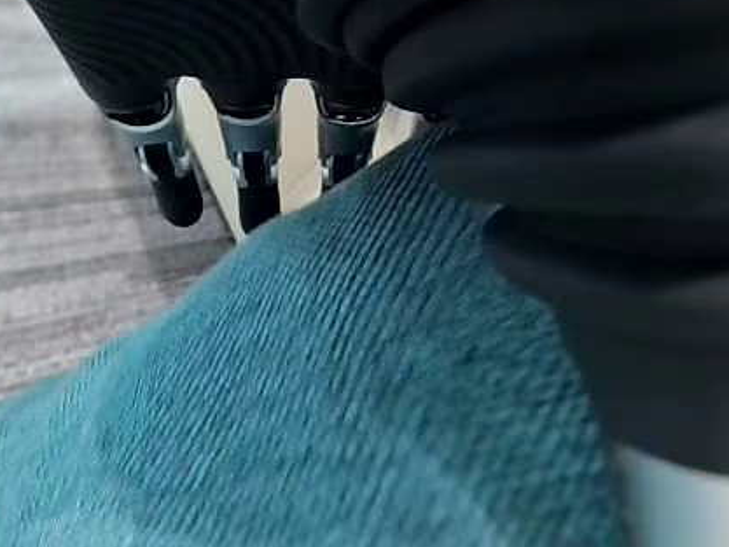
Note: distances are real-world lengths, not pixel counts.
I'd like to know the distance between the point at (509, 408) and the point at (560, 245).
~26 mm
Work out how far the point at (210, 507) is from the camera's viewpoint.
~88 mm
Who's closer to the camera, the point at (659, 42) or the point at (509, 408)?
the point at (659, 42)
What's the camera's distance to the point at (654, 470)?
~63 mm
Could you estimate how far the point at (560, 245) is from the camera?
~63 mm
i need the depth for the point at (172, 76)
~110 mm
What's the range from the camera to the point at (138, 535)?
~91 mm
